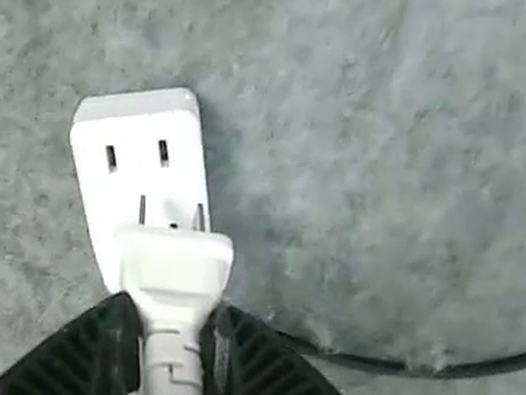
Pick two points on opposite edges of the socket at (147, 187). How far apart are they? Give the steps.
True span ≈ 3.0 cm
Edges: (82, 197), (206, 179)
Apparent span = sqrt((206 - 82)^2 + (197 - 179)^2) = 125 px
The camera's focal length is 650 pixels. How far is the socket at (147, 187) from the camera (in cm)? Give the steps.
Depth = focal length * true span / apparent span = 650 * 3.0 / 125 = 15.6 cm
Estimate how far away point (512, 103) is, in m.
0.173
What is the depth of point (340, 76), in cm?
16.7
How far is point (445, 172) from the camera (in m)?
0.179
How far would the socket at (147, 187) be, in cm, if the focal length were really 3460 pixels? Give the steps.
Depth = focal length * true span / apparent span = 3460 * 3.0 / 125 = 83.0 cm
